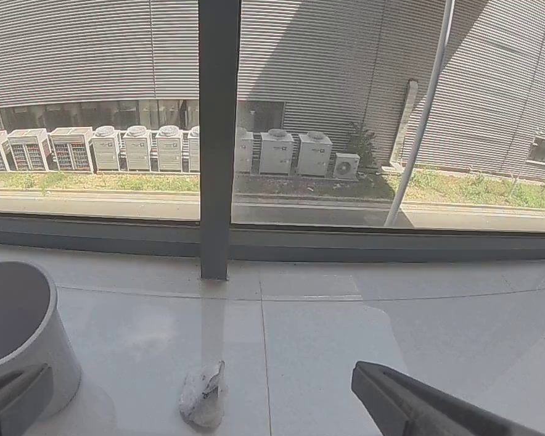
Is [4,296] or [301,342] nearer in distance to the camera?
[4,296]

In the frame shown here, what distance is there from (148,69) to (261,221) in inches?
19.18

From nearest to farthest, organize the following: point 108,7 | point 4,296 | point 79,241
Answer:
point 4,296 < point 108,7 < point 79,241

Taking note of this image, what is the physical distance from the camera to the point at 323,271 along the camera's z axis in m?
0.837

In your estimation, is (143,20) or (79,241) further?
(79,241)

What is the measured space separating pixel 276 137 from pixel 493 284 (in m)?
0.761

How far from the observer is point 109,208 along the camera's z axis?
2.649 ft

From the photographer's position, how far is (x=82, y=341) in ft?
1.842

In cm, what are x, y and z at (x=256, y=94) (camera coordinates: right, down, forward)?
(-3.1, -27.6, 69.6)

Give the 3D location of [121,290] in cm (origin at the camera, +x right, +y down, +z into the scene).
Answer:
(-35.0, 17.4, 69.0)

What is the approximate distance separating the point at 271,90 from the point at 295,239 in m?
0.379

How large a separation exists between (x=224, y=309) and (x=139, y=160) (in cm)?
41.7

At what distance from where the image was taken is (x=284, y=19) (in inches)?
23.93

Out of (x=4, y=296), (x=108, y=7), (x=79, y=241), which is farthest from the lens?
(x=79, y=241)

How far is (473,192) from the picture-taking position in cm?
90.2

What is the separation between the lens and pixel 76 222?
0.785 meters

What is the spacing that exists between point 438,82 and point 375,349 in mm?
624

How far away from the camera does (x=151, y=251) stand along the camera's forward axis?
790 millimetres

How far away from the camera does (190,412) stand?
0.468 m

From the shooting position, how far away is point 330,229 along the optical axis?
2.970 feet

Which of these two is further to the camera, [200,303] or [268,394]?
[200,303]

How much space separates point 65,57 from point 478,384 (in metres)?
1.171

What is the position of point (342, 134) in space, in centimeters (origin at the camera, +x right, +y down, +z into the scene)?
(17.3, -19.9, 77.3)
